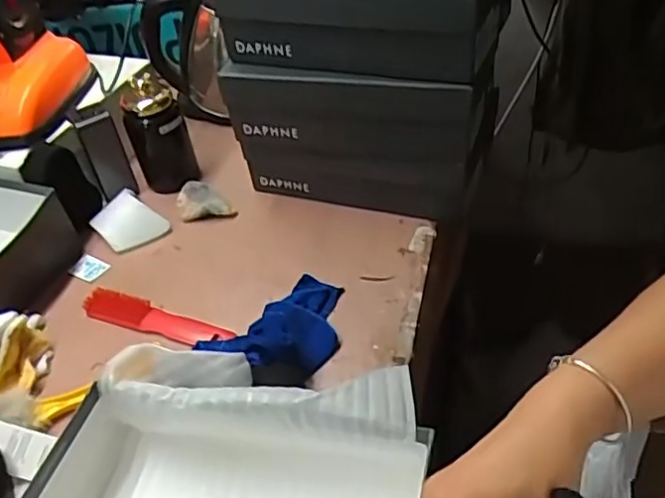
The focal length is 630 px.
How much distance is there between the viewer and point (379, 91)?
0.688 m

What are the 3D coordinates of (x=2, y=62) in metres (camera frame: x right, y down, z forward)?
(-0.420, -0.237, 0.807)

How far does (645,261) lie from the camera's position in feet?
3.673

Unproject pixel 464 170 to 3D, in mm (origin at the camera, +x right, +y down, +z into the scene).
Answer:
(154, -92, 740)

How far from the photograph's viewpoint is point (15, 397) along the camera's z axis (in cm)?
62.3

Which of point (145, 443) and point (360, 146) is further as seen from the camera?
point (360, 146)

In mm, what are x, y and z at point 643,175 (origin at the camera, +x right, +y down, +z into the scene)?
(493, -117, 1005)

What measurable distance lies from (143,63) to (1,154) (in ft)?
0.861

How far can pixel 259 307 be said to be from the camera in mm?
755

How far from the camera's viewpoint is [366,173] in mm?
768

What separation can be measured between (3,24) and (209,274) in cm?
41.2

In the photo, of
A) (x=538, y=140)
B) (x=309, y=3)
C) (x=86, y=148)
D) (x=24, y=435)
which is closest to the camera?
(x=24, y=435)

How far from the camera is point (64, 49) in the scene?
883 millimetres

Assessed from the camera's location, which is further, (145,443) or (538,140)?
(538,140)

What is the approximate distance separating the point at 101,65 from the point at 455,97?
57.9cm

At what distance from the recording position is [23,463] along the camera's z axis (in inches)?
23.07

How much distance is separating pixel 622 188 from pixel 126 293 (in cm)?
77.9

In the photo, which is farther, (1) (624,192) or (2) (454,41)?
(1) (624,192)

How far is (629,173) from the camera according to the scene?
1.001m

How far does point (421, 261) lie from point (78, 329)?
1.300 feet

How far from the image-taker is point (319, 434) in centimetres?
51.2

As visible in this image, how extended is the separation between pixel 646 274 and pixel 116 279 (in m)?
0.903

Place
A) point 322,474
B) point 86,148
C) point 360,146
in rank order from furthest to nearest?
1. point 86,148
2. point 360,146
3. point 322,474
